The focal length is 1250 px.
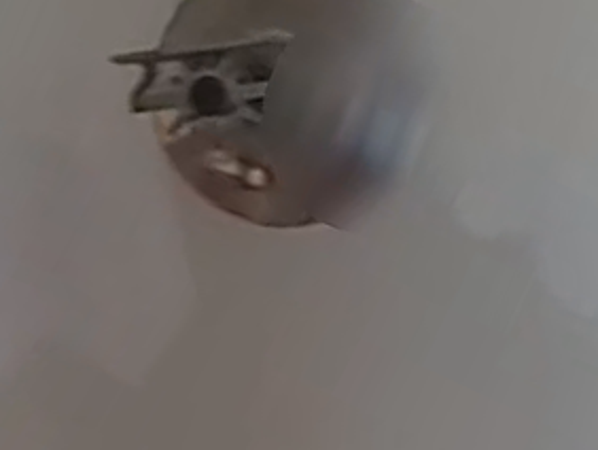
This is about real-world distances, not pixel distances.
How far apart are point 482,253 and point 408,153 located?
1.29 inches

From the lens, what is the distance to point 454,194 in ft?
1.066

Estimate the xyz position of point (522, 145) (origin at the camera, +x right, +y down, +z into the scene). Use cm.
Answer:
(5.7, -2.0, 31.8)

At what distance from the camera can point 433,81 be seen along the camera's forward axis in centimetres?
32.1

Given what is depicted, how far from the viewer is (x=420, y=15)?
320mm

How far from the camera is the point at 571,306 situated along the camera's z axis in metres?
0.324

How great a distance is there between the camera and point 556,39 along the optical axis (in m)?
0.311

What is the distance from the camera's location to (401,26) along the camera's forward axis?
0.322 meters

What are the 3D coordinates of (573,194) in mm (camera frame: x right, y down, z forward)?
(71, -8, 318)

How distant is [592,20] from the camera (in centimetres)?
30.8

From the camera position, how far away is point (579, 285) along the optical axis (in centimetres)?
32.2

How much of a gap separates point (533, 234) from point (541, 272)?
11 millimetres

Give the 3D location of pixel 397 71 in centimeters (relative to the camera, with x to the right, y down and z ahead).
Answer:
(2.6, -4.0, 32.6)

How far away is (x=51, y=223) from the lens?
404 millimetres
